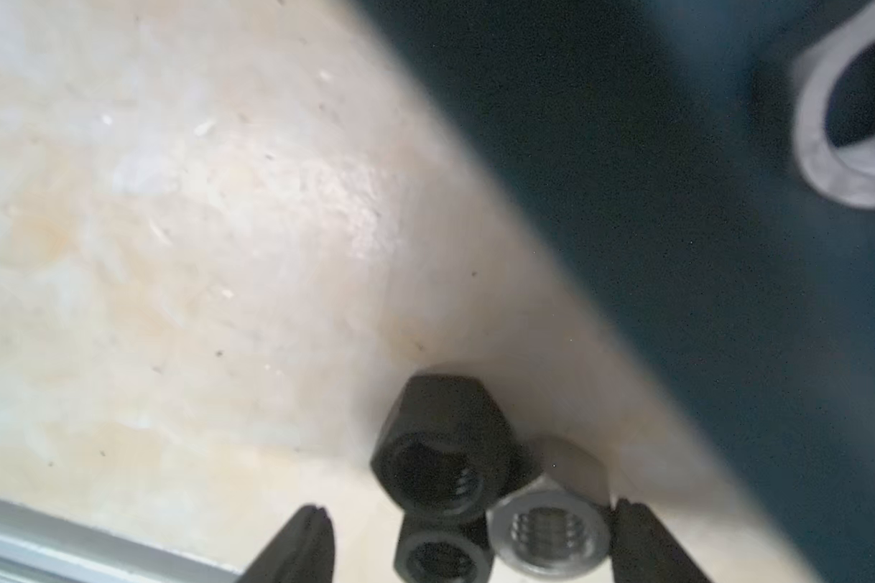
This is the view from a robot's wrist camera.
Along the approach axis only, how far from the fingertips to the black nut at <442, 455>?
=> I'd say 5 mm.
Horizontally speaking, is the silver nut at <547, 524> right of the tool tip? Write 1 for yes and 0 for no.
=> 1
